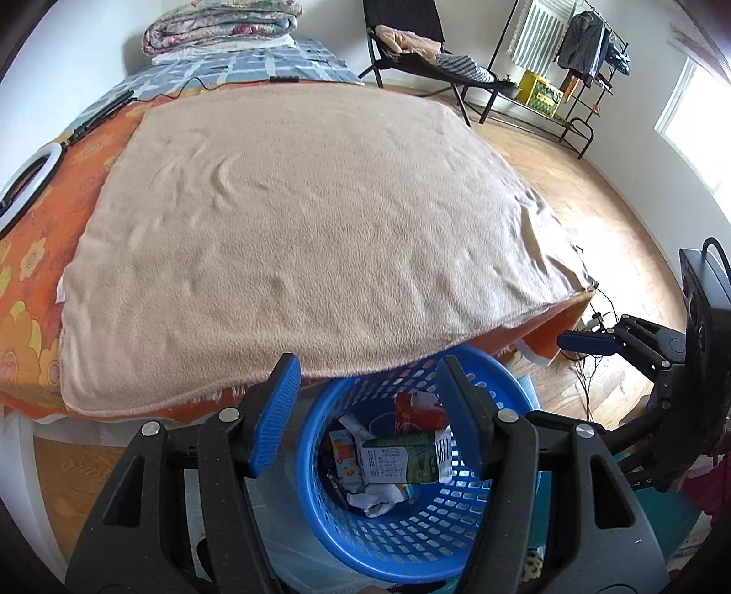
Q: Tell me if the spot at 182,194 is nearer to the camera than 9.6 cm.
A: Nope.
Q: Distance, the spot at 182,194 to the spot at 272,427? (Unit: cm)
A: 24.9 cm.
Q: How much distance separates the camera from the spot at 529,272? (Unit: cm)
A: 27.7 cm.
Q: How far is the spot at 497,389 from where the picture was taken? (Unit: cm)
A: 26.2 cm.
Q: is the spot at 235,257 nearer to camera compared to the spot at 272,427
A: Nope.
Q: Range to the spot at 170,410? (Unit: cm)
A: 14.4 cm.
